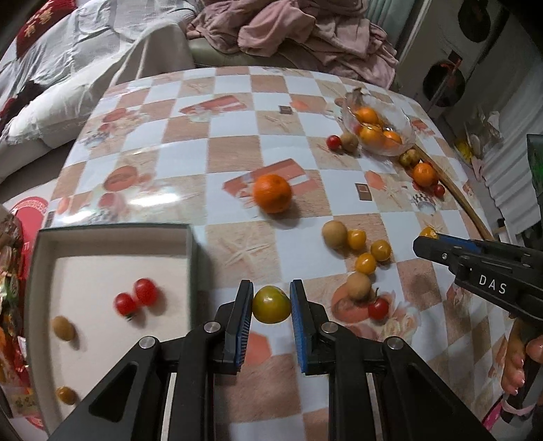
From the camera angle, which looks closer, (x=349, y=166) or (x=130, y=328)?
(x=130, y=328)

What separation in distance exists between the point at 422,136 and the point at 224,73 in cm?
41.8

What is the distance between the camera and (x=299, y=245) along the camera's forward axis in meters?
0.204

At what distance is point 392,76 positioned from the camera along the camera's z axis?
2.093 ft

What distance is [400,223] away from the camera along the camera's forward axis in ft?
0.763

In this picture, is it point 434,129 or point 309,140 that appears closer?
point 309,140

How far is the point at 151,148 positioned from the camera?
24.1 centimetres

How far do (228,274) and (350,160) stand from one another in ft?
0.693

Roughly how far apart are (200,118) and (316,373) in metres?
0.320

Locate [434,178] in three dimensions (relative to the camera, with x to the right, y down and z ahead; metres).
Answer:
(0.241, -0.066, 0.250)

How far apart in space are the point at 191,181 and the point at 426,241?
0.239 m

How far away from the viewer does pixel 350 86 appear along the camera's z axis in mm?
378

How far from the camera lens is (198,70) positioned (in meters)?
0.342

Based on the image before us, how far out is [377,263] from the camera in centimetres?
20.5

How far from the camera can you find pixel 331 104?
1.100 ft

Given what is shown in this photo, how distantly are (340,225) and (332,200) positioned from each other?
4.8cm

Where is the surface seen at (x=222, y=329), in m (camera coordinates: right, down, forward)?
(-0.018, 0.041, 0.071)

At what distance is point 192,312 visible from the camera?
0.465ft

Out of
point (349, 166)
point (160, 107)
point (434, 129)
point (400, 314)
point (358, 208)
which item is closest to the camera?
point (400, 314)

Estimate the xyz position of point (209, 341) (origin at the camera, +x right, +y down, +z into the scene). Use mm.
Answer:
(-22, 42, 64)

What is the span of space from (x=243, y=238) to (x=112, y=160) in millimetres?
218

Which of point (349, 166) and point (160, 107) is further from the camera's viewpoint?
point (160, 107)

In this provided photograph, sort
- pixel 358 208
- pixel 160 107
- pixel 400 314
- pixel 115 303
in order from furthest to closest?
pixel 160 107 → pixel 358 208 → pixel 400 314 → pixel 115 303
